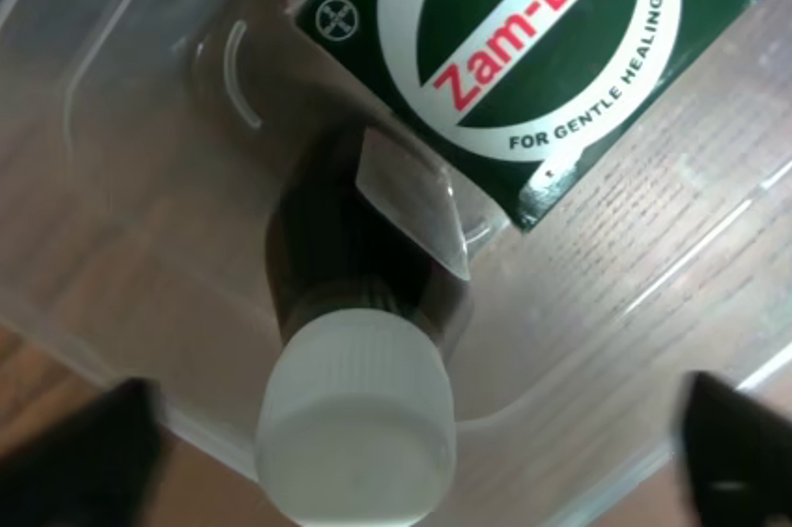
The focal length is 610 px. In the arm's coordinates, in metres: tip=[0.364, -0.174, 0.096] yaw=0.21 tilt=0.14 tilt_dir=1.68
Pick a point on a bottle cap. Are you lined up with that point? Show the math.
Bottle cap: pixel (355, 455)
Going straight down, the gripper lands at: (397, 407)
Gap right in the image ≈ -0.006 m
Gap up in the image ≈ 0.000 m
Image right, in the arm's axes = (cos(yaw), sin(yaw)) = (cos(0.21), sin(0.21)) = (0.978, 0.208)
Image up, in the arm's axes = (-sin(yaw), cos(yaw)) = (-0.208, 0.978)
Move = gap right × image right + gap up × image up = -0.006 × (0.978, 0.208) + 0.000 × (-0.208, 0.978) = (-0.006, -0.001) m
New position = tip + move = (0.364, -0.174) + (-0.006, -0.001) = (0.358, -0.175) m
Distance to move = √((-0.006)² + (-0.001)²) = 0.006 m
Lined up (within 0.02 m)? 0.006 < 0.02, so yes
